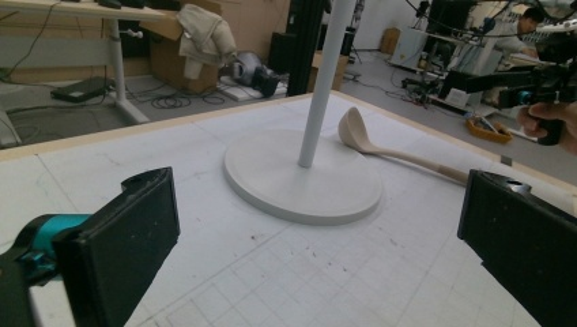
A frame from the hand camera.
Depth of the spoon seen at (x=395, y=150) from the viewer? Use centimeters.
About 47.8 cm.
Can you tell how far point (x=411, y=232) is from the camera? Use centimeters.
32.4 cm from the camera.
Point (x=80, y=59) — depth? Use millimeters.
It's about 1582 mm away.
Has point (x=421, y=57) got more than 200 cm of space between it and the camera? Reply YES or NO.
YES
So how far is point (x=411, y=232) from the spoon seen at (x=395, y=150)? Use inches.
It's about 7.3 in.
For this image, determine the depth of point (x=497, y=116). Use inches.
That's 140.9 in.
